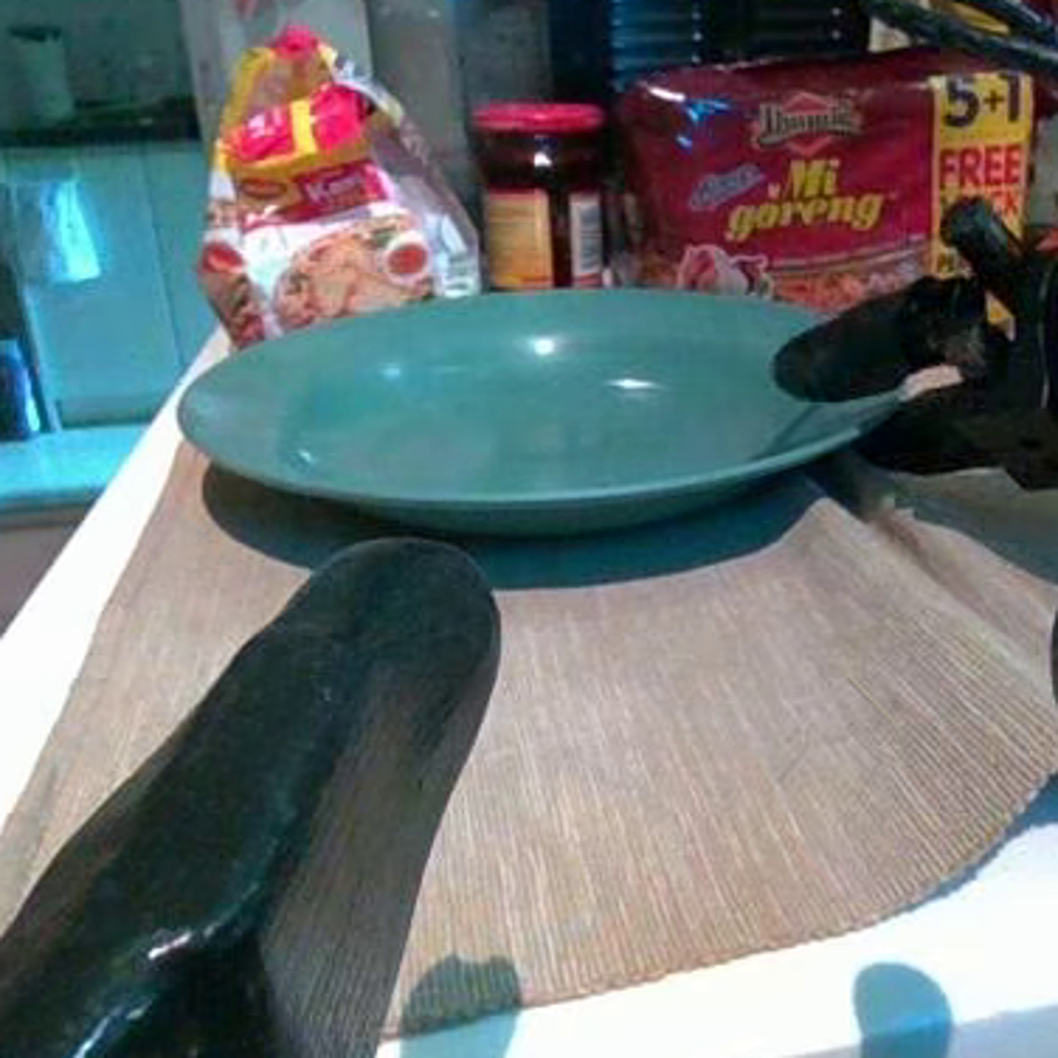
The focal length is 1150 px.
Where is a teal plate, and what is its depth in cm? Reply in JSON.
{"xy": [547, 412], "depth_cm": 42.0}
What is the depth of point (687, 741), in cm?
21.6
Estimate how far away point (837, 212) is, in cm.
48.1
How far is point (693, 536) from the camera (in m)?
0.300
